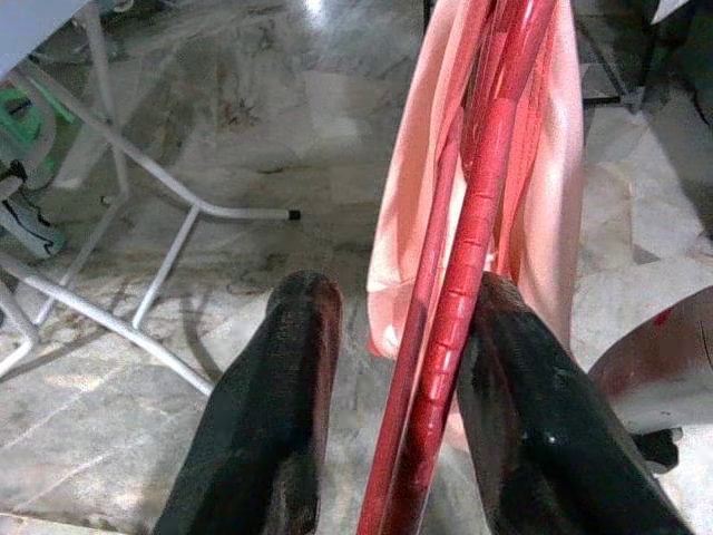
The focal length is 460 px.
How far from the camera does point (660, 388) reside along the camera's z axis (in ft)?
1.222

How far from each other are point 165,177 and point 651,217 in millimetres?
1114

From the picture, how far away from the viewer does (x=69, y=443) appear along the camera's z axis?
889mm

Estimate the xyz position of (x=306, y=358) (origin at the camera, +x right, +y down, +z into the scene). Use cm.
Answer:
(-0.8, 1.4, 6.7)

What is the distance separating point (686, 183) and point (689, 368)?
3.234ft

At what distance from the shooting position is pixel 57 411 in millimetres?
928

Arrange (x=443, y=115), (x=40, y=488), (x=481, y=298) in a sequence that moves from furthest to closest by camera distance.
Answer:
(x=40, y=488) > (x=443, y=115) > (x=481, y=298)

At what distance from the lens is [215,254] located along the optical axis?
111.5 centimetres

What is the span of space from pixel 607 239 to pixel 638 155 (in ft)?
1.025

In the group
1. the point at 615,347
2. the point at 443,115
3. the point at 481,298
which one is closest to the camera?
the point at 481,298

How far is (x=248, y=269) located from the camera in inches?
42.35

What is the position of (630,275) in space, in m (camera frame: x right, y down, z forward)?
(0.584, 0.023, 0.969)

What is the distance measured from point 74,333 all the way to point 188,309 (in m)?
0.270

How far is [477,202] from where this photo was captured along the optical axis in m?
0.081

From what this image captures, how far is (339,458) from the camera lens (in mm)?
809

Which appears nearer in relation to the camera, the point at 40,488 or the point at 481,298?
the point at 481,298

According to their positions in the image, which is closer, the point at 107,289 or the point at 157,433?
the point at 157,433

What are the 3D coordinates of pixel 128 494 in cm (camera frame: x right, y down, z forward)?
(-42.2, 41.9, 82.2)

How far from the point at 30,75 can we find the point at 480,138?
3.147 feet

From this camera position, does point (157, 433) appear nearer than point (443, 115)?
No

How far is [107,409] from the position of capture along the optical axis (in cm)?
91.7

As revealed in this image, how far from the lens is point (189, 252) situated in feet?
3.705

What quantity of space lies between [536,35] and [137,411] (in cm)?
100.6
